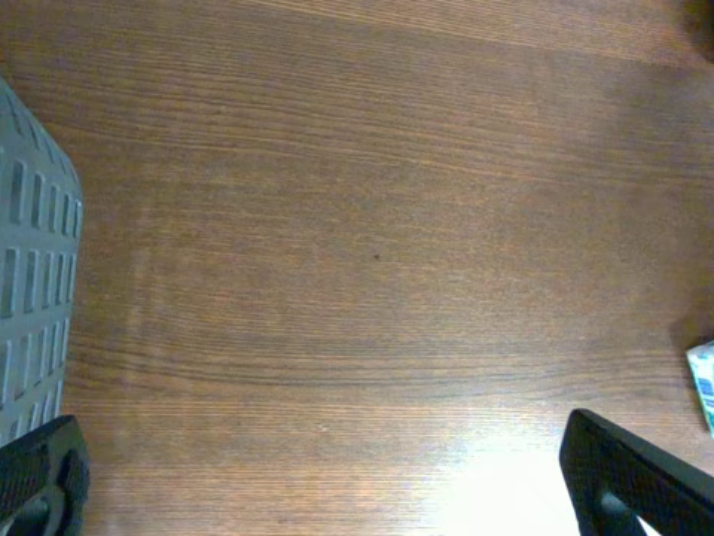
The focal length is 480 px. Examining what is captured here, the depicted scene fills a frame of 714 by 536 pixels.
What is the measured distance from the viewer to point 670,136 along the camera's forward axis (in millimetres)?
410

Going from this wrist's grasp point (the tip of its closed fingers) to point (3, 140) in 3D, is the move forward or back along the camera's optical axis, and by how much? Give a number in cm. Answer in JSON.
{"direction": "forward", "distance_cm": 6.8}

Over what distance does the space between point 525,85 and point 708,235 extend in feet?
0.657

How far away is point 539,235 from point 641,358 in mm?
132

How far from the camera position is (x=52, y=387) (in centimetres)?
27.7

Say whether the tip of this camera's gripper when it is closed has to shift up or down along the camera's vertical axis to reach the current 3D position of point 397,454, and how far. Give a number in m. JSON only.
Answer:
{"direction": "down", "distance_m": 0.103}

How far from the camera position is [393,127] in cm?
36.0

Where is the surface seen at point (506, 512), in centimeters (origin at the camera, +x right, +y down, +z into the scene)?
(11.4, 18.7, 37.4)

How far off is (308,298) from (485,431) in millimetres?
169

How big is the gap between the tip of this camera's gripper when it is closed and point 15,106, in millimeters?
186

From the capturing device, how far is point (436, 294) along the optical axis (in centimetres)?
36.5

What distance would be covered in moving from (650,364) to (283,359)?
29.6cm

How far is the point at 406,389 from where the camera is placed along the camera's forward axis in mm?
359

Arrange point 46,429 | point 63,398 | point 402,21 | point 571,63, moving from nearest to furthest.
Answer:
point 46,429 → point 63,398 → point 402,21 → point 571,63

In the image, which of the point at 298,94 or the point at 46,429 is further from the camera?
the point at 298,94

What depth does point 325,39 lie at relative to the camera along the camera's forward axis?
0.351 m

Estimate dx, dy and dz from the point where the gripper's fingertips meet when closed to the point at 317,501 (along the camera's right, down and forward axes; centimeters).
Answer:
(-2.2, 13.3, 24.8)

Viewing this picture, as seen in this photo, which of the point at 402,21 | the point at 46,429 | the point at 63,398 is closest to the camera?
the point at 46,429

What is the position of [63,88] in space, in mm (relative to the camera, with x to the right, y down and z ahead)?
(-198, -121, 312)

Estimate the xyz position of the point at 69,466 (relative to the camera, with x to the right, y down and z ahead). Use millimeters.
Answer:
(-54, 38, 87)

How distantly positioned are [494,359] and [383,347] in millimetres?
88

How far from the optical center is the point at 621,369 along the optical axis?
396 millimetres

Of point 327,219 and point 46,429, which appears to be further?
point 327,219

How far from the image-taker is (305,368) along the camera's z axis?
0.343 meters

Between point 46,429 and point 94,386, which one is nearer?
point 46,429

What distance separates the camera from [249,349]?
1.099 feet

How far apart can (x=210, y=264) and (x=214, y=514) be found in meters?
0.174
